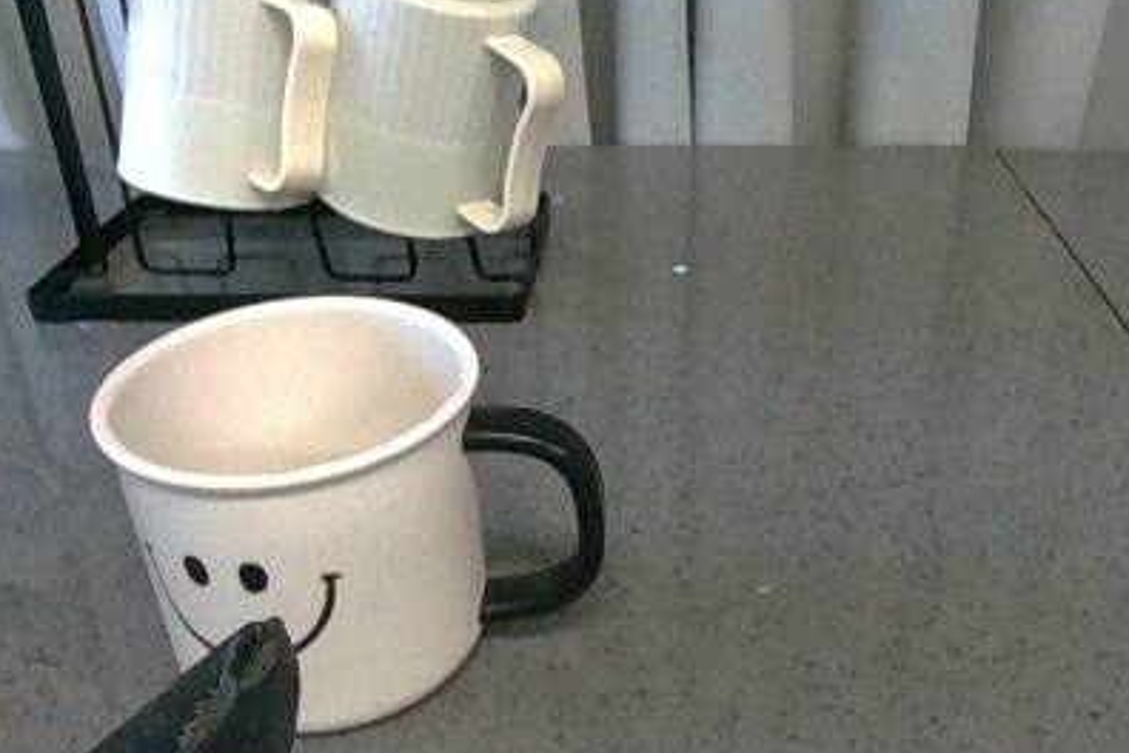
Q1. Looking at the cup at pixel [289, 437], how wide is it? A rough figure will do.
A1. To fit around the cup at pixel [289, 437], the fingers should spread 11 cm.

